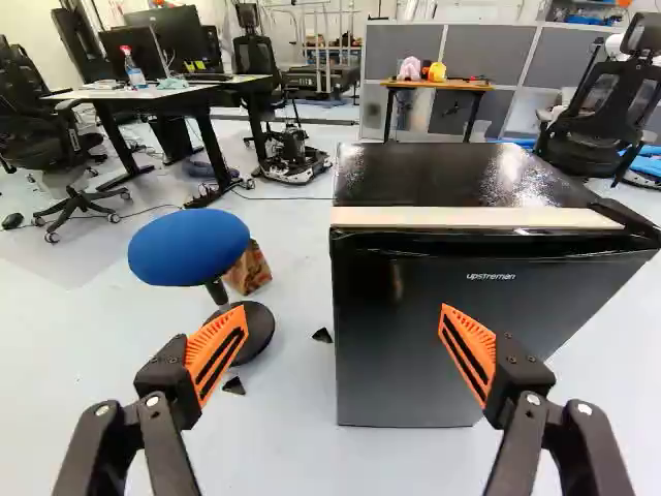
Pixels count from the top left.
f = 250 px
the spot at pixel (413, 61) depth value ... 234cm
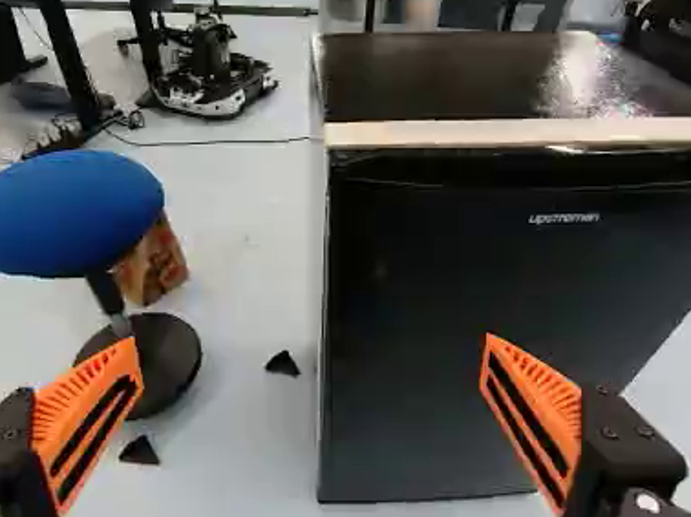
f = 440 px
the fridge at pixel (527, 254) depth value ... 48cm
